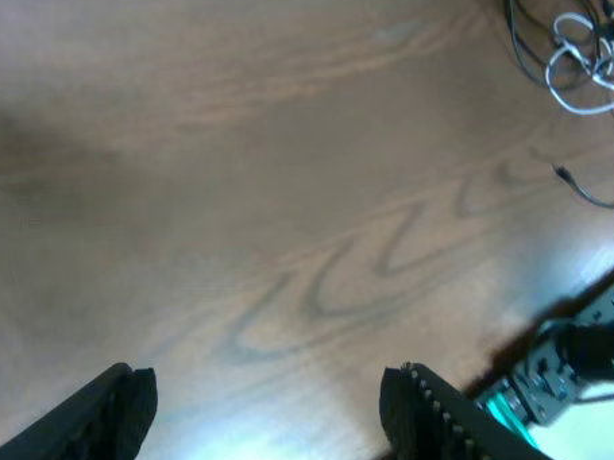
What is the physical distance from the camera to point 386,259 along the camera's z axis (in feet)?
1.650

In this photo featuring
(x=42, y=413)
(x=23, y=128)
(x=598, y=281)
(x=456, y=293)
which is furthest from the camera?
(x=598, y=281)

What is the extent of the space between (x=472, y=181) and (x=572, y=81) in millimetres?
298

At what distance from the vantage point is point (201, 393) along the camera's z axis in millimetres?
390

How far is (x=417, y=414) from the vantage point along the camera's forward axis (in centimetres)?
9.2

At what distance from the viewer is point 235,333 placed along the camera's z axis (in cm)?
41.7

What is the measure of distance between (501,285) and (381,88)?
28.7 cm

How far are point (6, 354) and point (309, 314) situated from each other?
275 mm

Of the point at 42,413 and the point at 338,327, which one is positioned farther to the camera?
the point at 338,327

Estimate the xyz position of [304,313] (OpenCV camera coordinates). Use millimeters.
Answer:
(-4, 85, 449)

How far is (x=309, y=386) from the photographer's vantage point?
430 millimetres

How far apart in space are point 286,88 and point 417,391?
0.475 metres

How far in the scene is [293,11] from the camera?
21.94 inches

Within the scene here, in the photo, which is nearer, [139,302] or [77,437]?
[77,437]

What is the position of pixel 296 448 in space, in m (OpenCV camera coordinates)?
(-0.011, 0.205, 0.408)

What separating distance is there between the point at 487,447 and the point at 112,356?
372 millimetres

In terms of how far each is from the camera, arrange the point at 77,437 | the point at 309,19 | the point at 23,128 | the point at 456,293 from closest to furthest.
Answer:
the point at 77,437 → the point at 23,128 → the point at 456,293 → the point at 309,19

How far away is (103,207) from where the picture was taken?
404 mm

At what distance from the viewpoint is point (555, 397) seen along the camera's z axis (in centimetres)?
50.1

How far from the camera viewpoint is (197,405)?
1.269 feet

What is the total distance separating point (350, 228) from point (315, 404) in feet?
0.620

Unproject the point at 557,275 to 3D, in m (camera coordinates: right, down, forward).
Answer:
(0.322, 0.059, 0.591)
